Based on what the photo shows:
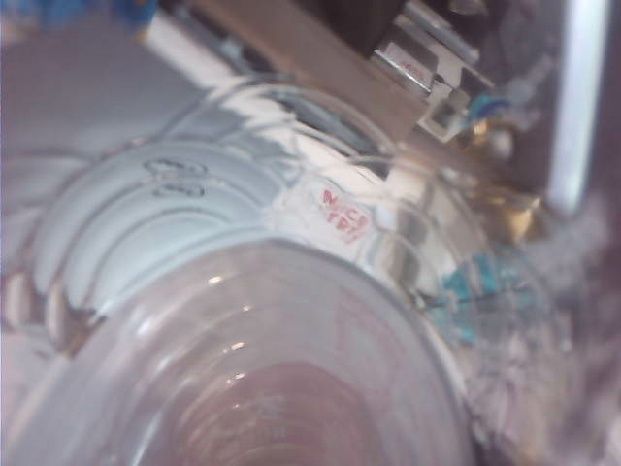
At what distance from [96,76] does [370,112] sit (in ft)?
1.026

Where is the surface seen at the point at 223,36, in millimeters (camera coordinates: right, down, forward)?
(-105, -221, 503)

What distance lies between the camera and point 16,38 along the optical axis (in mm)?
321

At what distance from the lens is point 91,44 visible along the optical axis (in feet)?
1.166

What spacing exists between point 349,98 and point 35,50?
0.332 m

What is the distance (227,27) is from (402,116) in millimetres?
231

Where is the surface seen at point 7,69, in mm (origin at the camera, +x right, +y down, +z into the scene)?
(-213, -112, 303)

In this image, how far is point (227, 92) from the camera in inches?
16.51

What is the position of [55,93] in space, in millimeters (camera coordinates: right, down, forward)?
(-184, -97, 313)

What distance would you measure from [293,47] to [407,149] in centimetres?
18.5

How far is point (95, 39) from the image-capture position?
1.184 feet

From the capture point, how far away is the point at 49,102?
0.306m

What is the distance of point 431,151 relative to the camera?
570mm

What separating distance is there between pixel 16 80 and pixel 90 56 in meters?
0.063

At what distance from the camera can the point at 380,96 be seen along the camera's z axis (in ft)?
1.746

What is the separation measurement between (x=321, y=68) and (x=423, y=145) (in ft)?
0.528

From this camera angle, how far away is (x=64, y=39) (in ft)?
1.127

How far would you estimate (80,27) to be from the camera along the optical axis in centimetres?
35.9
